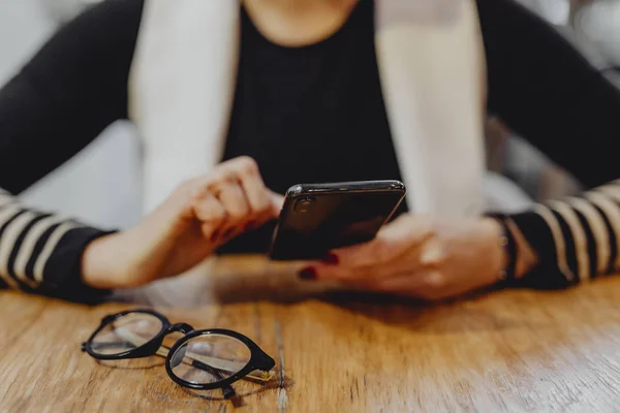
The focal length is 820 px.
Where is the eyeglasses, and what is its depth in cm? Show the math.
Position in the image: (185, 354)
Opposite edges: (94, 331), (272, 373)
Size in the image = sqrt((272 - 94)**2 + (373 - 331)**2) = 183 px
Real size ~ 11.6 cm
Depth = focal length * real size / size in the image = 820 * 11.6 / 183 = 52.0 cm
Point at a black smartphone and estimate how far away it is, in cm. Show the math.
Position in the image: (332, 217)
Opposite edges: (272, 240), (404, 190)
Size in the image = sqrt((404 - 272)**2 + (240 - 190)**2) = 141 px
Real size ~ 9.4 cm
Depth = focal length * real size / size in the image = 820 * 9.4 / 141 = 54.7 cm
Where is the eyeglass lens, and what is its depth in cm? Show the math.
Position in the image: (210, 358)
Opposite edges: (171, 366), (250, 352)
Size in the image = sqrt((250 - 171)**2 + (366 - 352)**2) = 80 px
Real size ~ 5.0 cm
Depth = focal length * real size / size in the image = 820 * 5.0 / 80 = 51.2 cm
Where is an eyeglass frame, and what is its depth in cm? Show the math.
Position in the image: (189, 334)
Opposite edges: (92, 334), (274, 364)
Size in the image = sqrt((274 - 92)**2 + (364 - 334)**2) = 184 px
Real size ~ 11.6 cm
Depth = focal length * real size / size in the image = 820 * 11.6 / 184 = 51.7 cm
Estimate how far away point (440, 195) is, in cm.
78.0
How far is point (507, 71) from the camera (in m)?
0.818
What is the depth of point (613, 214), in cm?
68.6
